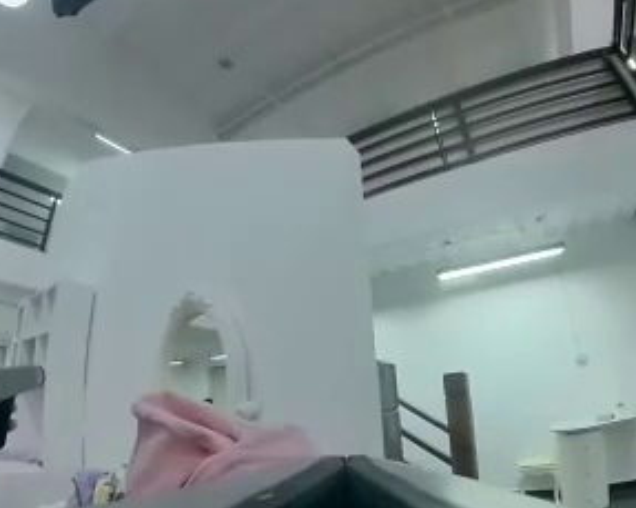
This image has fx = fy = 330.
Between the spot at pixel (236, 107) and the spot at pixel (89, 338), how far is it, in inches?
209.9 in
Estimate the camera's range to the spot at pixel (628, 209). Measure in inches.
100.8 in
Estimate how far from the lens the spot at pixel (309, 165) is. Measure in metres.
1.246 m
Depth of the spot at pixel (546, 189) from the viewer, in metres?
2.323 m
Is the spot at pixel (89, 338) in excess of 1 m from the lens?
yes
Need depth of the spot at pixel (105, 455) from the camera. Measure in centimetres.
152.8 cm
